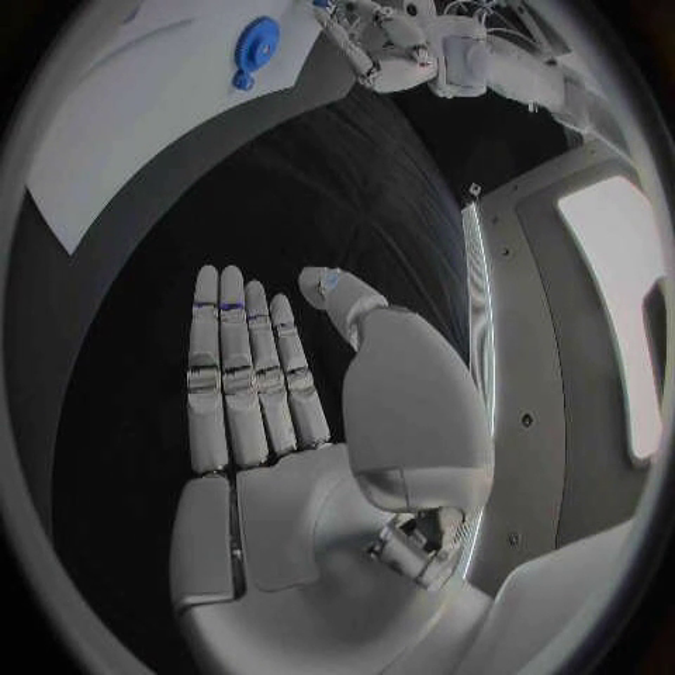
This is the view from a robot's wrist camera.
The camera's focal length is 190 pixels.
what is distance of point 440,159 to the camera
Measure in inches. 77.9 in
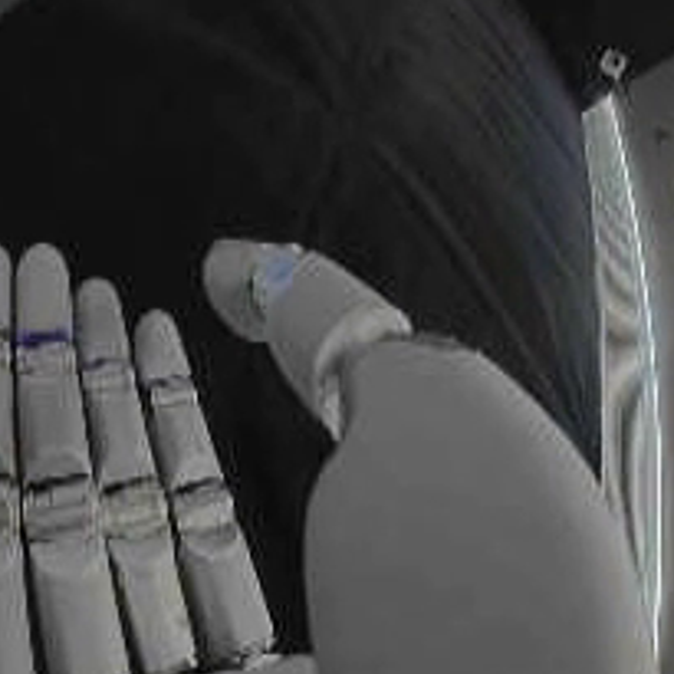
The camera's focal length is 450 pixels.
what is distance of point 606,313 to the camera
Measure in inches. 79.6 in
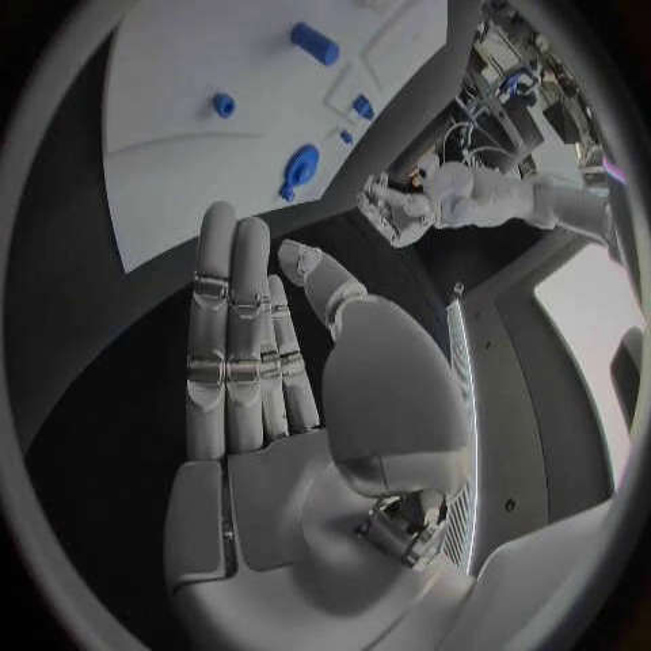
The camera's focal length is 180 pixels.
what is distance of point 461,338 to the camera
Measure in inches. 82.4 in
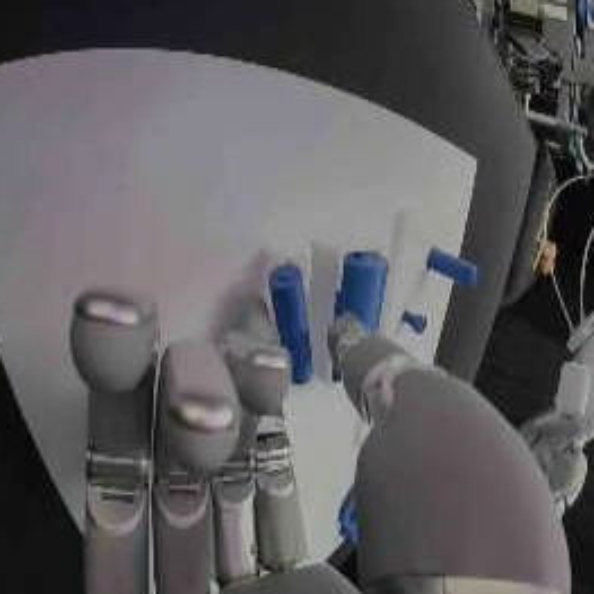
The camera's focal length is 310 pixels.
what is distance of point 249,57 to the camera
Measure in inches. 4.7 in
